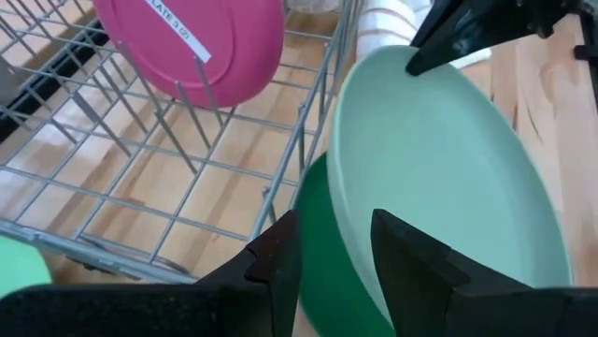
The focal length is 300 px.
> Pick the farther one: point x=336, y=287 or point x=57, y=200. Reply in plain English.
Point x=57, y=200 is the more distant one.
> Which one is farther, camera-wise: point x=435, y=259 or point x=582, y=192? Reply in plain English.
Point x=582, y=192.
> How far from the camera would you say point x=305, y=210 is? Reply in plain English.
About 32.6cm.
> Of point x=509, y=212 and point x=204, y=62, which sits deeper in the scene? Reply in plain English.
Point x=204, y=62, by depth.
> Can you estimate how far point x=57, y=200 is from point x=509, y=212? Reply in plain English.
Best guess: 45.3cm.
